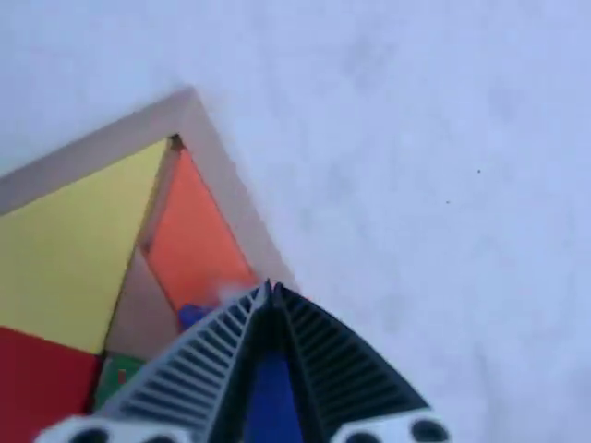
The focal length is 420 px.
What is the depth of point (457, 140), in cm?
13.1
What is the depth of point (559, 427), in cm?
14.8
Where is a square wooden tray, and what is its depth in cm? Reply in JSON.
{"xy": [220, 176], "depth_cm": 12.0}
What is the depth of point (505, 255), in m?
0.14
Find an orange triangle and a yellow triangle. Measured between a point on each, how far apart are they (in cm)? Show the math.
Orange triangle: at (195, 240), depth ≈ 12.2 cm
Yellow triangle: at (75, 240), depth ≈ 12.0 cm
Difference in the image plane ≈ 3.4 cm
Depth difference = 12.2 - 12.0 = 0.2 cm
Distance = sqrt(difference in the image plane^2 + depth difference^2) = sqrt(3.4^2 + 0.2^2) = 3.4 cm
